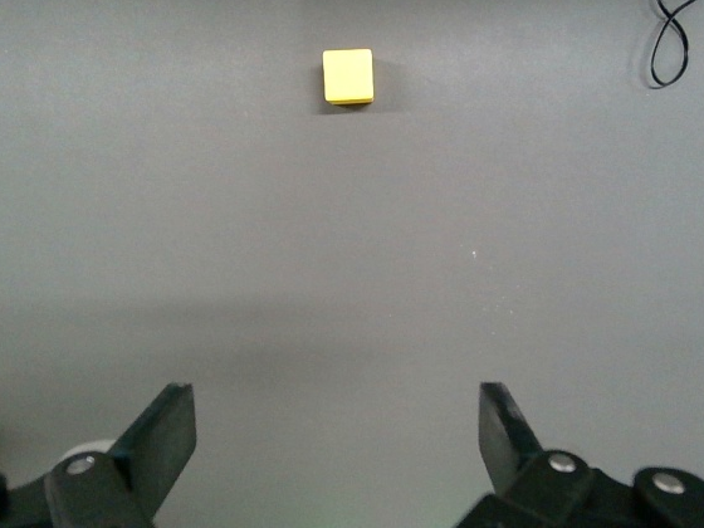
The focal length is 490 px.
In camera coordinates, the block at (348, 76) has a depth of 49.6 centimetres.
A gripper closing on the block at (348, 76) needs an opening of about 5.3 centimetres.
